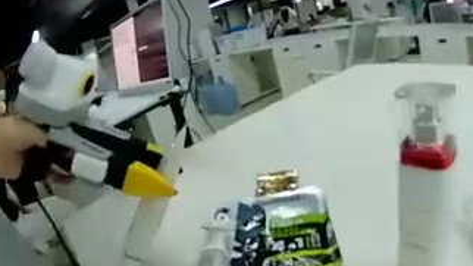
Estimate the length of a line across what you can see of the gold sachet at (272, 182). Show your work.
Real size ~ 6.4 cm
Edges: (256, 185), (298, 178)
Size in pixels = sqrt((298 - 256)**2 + (185 - 178)**2) = 43 px
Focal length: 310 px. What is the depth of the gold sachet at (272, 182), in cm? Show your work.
Distance from the camera = focal length * real size / size in pixels = 310 * 6.4 / 43 = 46.1 cm
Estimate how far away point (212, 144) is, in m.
0.69
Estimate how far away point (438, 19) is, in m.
3.06
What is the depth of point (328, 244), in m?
0.31
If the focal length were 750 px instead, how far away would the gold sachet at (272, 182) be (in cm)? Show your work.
Distance from the camera = focal length * real size / size in pixels = 750 * 6.4 / 43 = 111.6 cm
